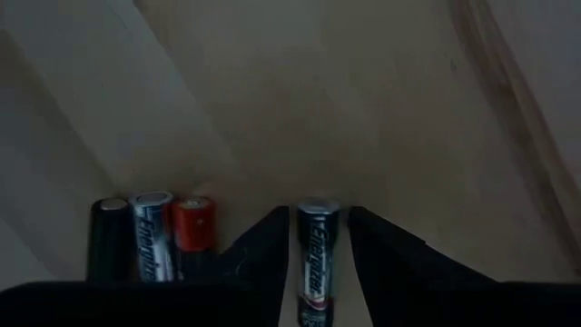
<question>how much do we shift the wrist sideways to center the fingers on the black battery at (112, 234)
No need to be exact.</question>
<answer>Left 0.07 meters.</answer>
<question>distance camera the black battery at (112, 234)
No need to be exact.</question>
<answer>0.10 meters.</answer>
